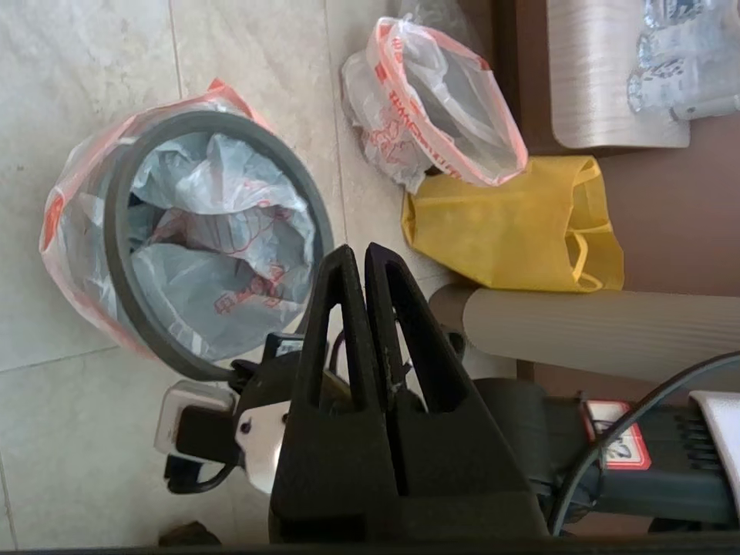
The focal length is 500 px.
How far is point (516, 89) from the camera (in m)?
1.201
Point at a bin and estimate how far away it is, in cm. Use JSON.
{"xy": [85, 230], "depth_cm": 42.7}
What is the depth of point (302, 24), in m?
0.897
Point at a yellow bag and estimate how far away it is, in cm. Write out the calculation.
Location: (503, 224)
Endpoints: (401, 224), (610, 224)
Apparent span = 610 - 401 = 209 px
Physical span ~ 37.8 cm
Distance = focal length * physical span / apparent span = 500 * 37.8 / 209 = 90.4 cm
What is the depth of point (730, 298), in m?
0.748
